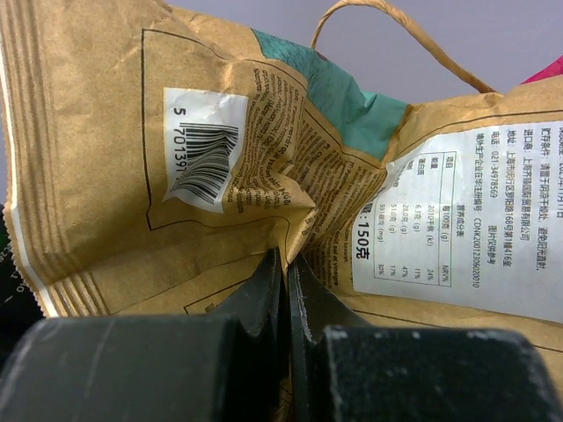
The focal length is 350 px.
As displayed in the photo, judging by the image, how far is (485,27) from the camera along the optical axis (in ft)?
1.398

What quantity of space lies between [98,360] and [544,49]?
59.5 centimetres

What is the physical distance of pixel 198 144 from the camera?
0.106 meters

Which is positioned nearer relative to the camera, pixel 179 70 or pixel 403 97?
pixel 179 70

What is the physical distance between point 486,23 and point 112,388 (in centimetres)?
53.7

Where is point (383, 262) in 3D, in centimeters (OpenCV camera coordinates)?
(3.9, 1.9, 14.2)

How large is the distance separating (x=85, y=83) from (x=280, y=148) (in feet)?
0.208

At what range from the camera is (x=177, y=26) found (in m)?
0.100

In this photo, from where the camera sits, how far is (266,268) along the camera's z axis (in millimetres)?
117

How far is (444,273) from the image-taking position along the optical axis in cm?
13.2

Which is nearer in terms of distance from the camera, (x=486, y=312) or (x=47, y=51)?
(x=47, y=51)

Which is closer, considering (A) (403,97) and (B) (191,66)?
(B) (191,66)

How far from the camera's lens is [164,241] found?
0.378 feet

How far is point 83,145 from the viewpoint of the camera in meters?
0.092

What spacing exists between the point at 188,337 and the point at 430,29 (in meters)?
0.492

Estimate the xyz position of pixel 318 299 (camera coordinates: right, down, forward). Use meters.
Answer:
(0.008, 0.021, 0.090)

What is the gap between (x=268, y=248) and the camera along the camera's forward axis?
0.137m

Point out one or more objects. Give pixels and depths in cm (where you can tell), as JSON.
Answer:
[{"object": "barcode", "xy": [204, 158], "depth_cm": 10.9}, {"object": "white label", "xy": [457, 211]}]
